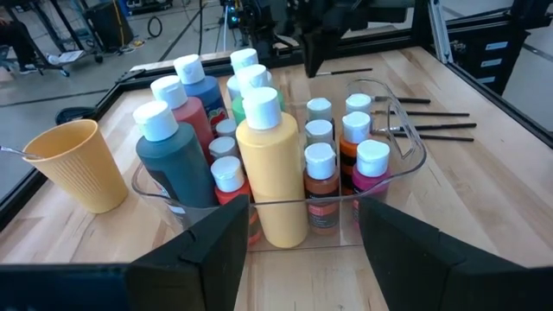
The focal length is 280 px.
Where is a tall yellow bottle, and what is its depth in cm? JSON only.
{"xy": [268, 136], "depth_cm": 20.7}
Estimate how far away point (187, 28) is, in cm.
379.8
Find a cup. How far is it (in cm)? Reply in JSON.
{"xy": [78, 165], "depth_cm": 31.1}
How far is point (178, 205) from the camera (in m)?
0.232
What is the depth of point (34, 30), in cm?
353.2
